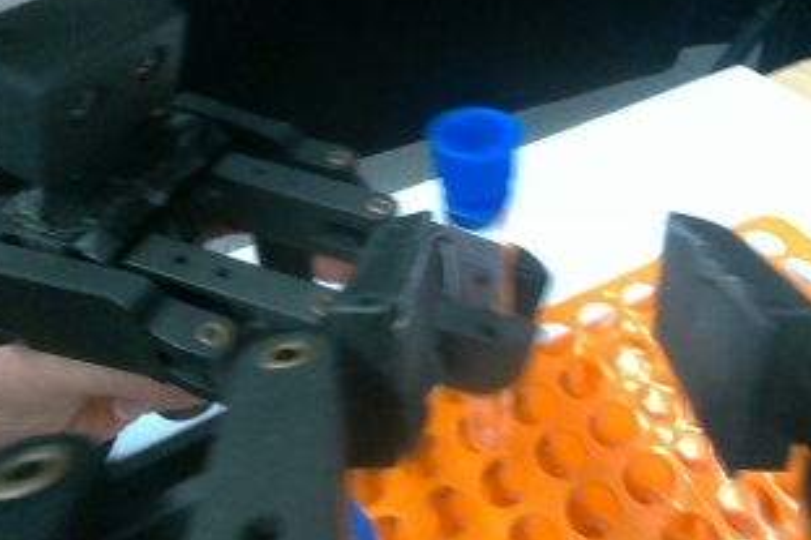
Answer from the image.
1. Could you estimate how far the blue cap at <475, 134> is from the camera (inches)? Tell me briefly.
About 4.2 inches from the camera.
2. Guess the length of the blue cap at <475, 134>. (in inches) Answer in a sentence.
It comes to about 0.9 inches.
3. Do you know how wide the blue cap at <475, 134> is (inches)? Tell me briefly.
Around 0.5 inches, I'd say.
